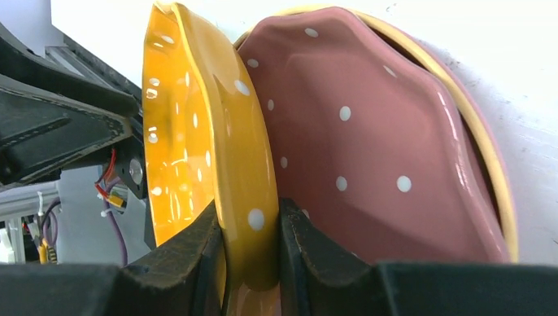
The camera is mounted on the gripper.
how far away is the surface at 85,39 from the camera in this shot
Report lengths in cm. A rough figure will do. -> ~46 centimetres
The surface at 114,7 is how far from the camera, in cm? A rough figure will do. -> ~38 centimetres
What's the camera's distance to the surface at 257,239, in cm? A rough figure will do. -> ~11 centimetres
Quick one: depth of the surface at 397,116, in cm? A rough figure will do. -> ~14 centimetres
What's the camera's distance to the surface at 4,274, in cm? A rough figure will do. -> ~3 centimetres
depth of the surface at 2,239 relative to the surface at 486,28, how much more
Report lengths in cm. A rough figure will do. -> ~106 centimetres
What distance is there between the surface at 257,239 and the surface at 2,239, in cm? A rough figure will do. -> ~150 centimetres
